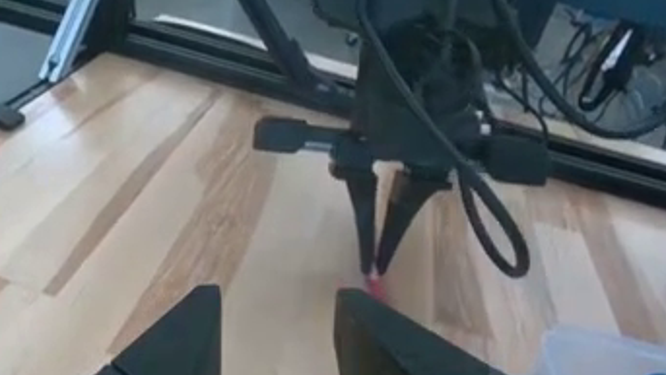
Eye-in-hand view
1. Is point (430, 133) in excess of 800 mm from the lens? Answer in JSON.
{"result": false}
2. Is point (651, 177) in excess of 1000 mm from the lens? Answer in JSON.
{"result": false}
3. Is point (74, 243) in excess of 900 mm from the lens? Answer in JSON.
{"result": false}
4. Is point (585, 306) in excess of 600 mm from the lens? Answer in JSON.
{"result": false}
